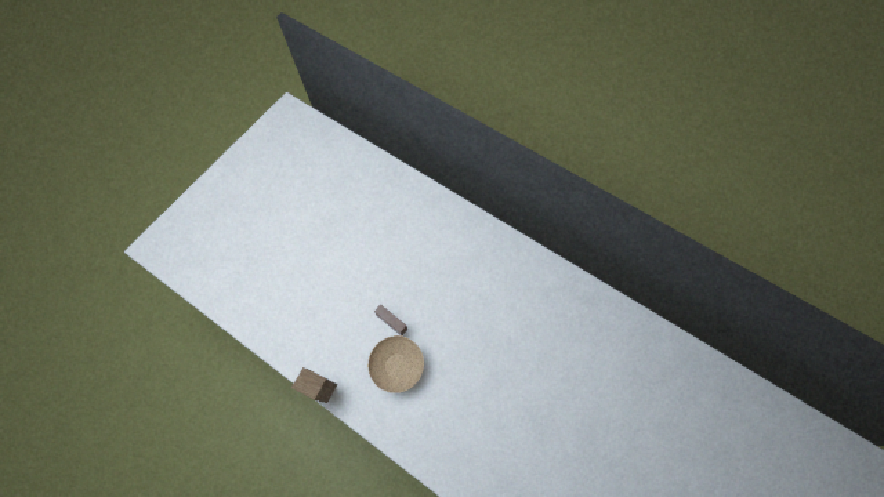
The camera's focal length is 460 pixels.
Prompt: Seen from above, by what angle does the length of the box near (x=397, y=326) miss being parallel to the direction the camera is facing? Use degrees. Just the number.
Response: 51

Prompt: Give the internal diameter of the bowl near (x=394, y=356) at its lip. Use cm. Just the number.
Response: 12

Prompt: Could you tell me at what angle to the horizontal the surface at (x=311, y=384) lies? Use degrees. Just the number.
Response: 1

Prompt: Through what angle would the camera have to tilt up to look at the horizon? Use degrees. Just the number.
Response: 68

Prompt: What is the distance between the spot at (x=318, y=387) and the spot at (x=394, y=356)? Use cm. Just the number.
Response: 19

